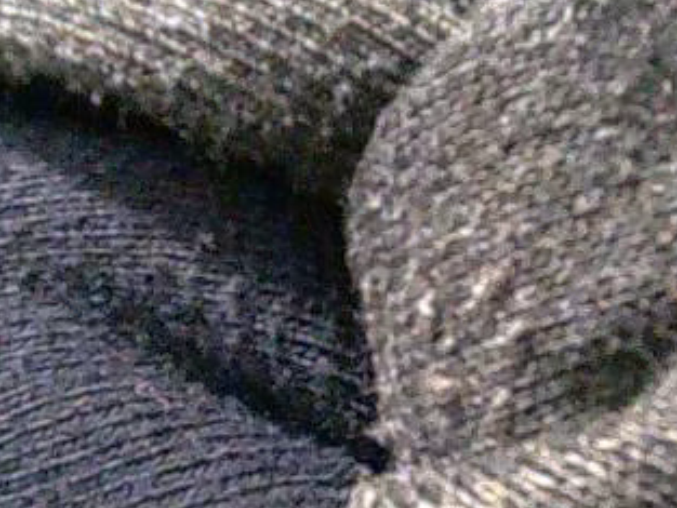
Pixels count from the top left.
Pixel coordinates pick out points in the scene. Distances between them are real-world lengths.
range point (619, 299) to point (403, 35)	0.02 m
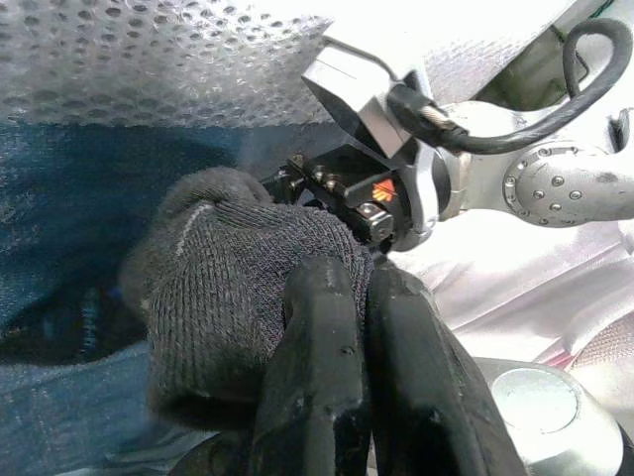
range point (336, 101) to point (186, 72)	0.08 m
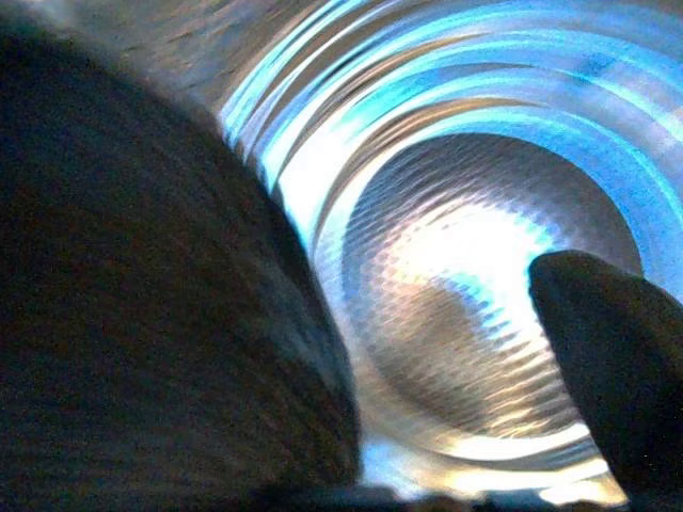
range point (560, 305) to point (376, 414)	0.39 m
